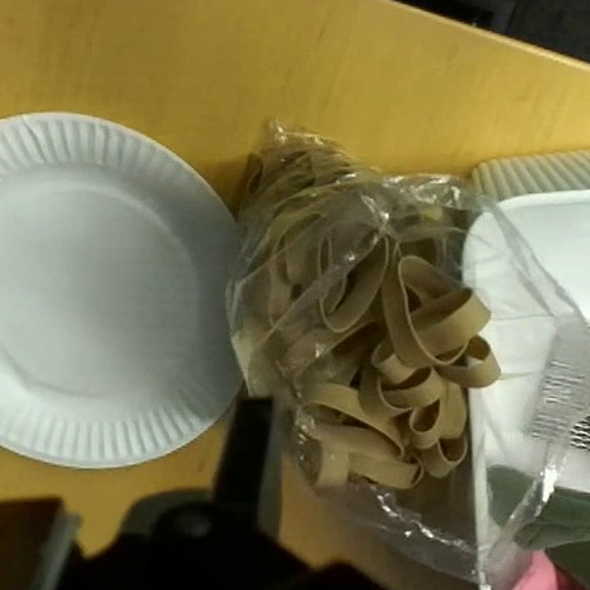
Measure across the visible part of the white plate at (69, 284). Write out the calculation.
True size ≈ 22.4 cm
Edges: (59, 114), (69, 467)
Size in the image = √((69 − 59)² + (467 − 114)²) = 353 px
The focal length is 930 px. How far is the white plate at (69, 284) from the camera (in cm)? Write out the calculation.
Depth = focal length × true size / size in the image = 930 × 22.4 / 353 = 59.0 cm
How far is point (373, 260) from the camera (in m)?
0.392
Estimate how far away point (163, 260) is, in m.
0.574
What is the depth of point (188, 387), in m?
0.594
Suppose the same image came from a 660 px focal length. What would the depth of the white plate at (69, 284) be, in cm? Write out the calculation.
Depth = focal length × true size / size in the image = 660 × 22.4 / 353 = 41.9 cm
